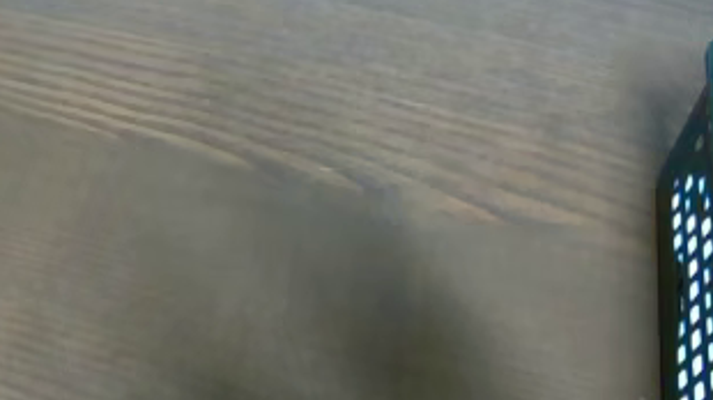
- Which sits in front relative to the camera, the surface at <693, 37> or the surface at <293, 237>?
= surface at <293, 237>
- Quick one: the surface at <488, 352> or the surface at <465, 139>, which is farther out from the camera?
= surface at <465, 139>
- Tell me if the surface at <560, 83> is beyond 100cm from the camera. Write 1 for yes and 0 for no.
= 0
